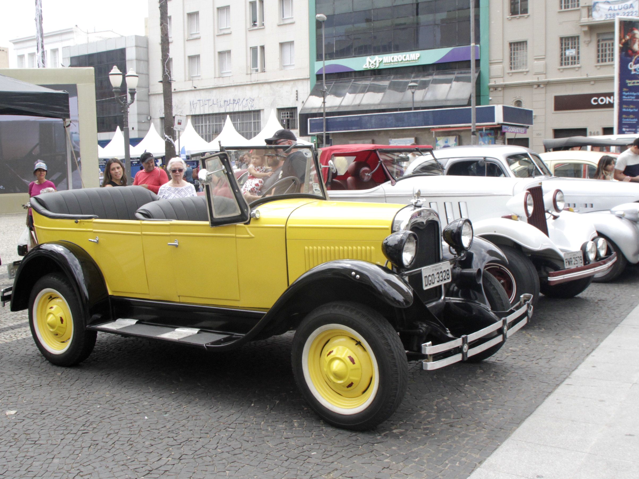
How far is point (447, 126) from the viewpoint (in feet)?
104

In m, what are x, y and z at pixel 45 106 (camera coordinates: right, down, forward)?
(-3.48, -1.69, 7.93)

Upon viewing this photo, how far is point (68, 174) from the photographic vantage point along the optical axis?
8253mm

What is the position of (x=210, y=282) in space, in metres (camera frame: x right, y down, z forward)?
(-0.77, 0.30, 4.47)

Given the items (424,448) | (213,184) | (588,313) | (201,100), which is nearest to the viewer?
(424,448)

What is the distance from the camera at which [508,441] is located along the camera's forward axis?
3552mm

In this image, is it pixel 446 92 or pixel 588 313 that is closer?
pixel 588 313

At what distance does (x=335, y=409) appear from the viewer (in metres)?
3.74

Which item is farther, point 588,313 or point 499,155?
point 499,155

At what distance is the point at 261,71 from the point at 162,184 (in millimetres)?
33844

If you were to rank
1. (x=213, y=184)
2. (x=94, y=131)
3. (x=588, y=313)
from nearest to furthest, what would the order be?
(x=213, y=184)
(x=588, y=313)
(x=94, y=131)

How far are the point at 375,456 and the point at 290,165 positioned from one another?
2.26 meters

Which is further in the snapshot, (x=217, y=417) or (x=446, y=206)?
(x=446, y=206)

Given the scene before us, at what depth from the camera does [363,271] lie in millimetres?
3571

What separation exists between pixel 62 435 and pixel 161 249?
4.91 feet

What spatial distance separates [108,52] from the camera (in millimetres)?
49914

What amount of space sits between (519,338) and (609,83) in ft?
101

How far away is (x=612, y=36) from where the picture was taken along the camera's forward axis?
3203 centimetres

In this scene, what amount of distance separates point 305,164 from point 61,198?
2263 mm

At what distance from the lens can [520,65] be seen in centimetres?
3437

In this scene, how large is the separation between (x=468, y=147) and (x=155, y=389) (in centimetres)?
605

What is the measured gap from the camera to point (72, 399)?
4.30 metres

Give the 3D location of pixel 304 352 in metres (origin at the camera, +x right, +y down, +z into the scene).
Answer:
(-0.09, 0.67, 3.81)
